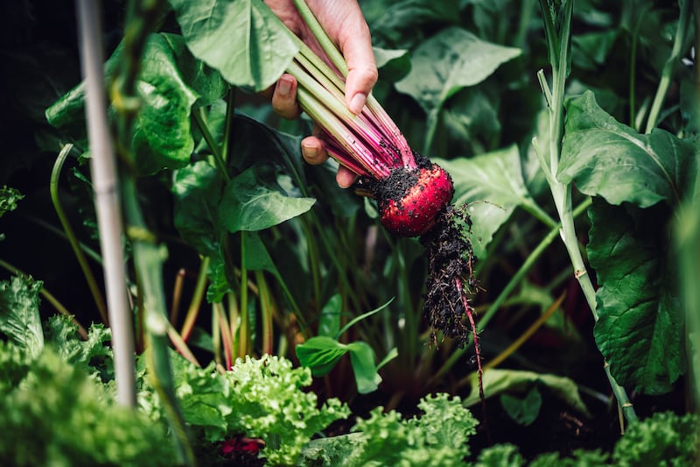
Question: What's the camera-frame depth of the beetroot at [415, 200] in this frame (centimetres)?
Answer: The distance from the camera to the beetroot at [415, 200] is 56.8 centimetres.

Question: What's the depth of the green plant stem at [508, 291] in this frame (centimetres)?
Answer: The distance from the camera to the green plant stem at [508, 291] is 66.4 centimetres.

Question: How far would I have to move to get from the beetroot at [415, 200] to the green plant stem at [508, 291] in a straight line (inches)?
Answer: Taking depth into account, the beetroot at [415, 200] and the green plant stem at [508, 291] are 5.6 inches apart.

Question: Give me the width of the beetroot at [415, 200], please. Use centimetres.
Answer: The estimated width of the beetroot at [415, 200] is 5.6 centimetres.

